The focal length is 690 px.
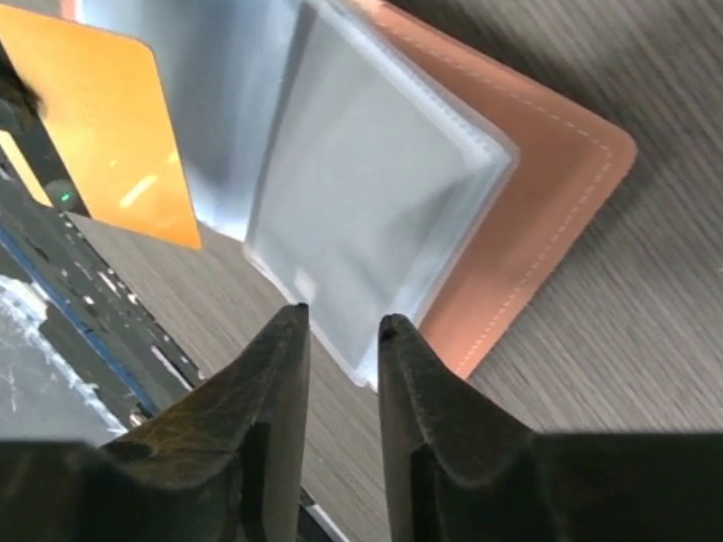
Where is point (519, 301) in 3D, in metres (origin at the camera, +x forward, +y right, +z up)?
(0.159, 0.036, -0.007)

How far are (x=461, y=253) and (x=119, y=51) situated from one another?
0.262ft

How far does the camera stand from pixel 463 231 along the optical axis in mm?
138

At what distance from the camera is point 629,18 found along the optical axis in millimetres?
124

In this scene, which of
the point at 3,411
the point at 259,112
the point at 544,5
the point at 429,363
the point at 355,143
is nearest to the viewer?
the point at 429,363

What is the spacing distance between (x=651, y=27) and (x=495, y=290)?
0.063 m

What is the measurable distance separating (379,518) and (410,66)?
211mm

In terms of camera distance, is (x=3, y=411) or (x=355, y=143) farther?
(x=3, y=411)

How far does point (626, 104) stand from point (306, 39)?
0.069m

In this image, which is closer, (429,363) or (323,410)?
(429,363)

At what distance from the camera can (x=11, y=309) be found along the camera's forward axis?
374 mm

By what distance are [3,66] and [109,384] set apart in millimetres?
239

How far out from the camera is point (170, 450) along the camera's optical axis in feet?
0.244

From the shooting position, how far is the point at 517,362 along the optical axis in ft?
0.629

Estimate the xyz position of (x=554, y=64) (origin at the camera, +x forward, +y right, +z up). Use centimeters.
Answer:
(13.7, 3.9, 4.1)

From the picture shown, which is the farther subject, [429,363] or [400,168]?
[400,168]

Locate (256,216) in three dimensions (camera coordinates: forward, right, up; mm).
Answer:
(199, -30, 16)

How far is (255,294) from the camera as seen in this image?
0.800ft

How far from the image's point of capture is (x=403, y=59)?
13.4 centimetres

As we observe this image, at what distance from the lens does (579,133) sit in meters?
0.130

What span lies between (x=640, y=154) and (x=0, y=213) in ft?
0.943

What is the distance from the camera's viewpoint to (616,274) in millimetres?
158

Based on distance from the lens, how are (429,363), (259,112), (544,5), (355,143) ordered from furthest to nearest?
(259,112)
(355,143)
(544,5)
(429,363)
